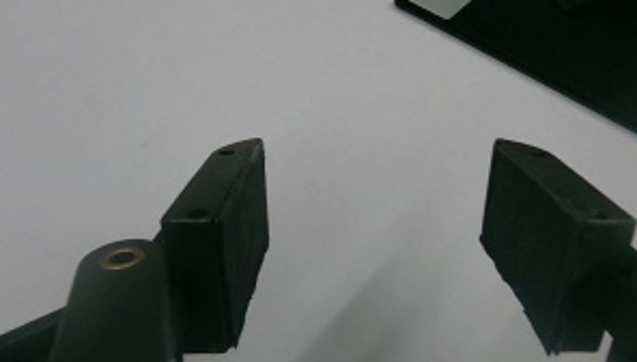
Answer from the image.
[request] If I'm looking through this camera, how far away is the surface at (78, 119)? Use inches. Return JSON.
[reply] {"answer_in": 7.3}
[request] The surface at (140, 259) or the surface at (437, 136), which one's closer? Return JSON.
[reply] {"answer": "surface at (140, 259)"}
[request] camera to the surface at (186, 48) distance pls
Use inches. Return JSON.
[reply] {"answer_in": 8.3}
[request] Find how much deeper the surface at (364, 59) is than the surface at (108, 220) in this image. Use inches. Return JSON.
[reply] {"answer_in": 1.8}
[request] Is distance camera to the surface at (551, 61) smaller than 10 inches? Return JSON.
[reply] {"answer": true}
